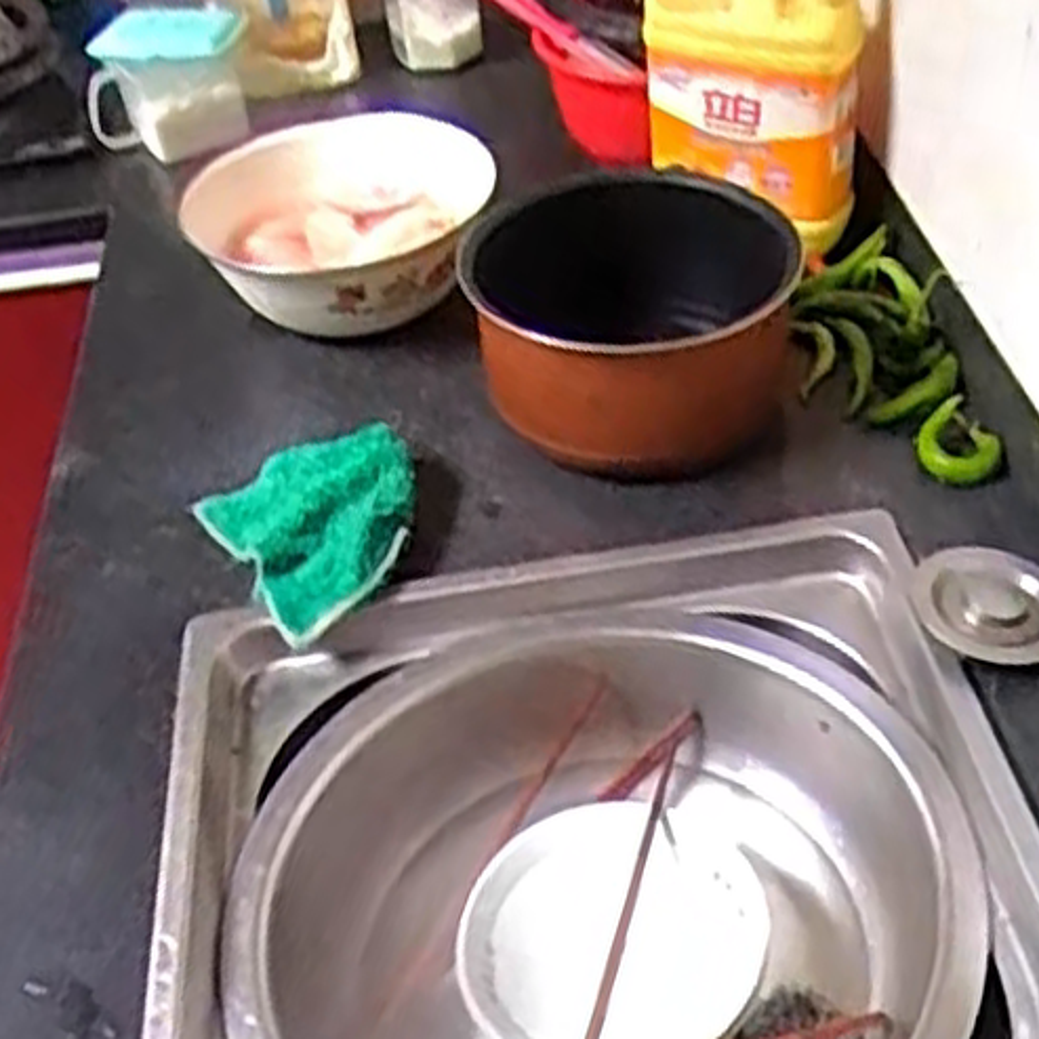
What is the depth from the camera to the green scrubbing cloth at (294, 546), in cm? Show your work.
Opposite edges: (236, 560), (403, 437)
Physical span across the line of sight: about 12.0 cm
Span in pixels = sqrt((403 - 236)^2 + (560 - 437)^2) = 207 px
Focal length: about 1370 px
Distance = focal length * physical span / span in pixels = 1370 * 12.0 / 207 = 79.4 cm
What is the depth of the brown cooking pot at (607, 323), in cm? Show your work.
Opposite edges: (455, 273), (803, 273)
Physical span across the line of sight: about 22.3 cm
Span in pixels = 803 - 455 = 348 px
Distance = focal length * physical span / span in pixels = 1370 * 22.3 / 348 = 87.8 cm
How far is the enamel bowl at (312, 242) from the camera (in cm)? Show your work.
Opposite edges: (178, 204), (487, 204)
Physical span across the line of sight: about 22.2 cm
Span in pixels = 487 - 178 = 309 px
Distance = focal length * physical span / span in pixels = 1370 * 22.2 / 309 = 98.4 cm
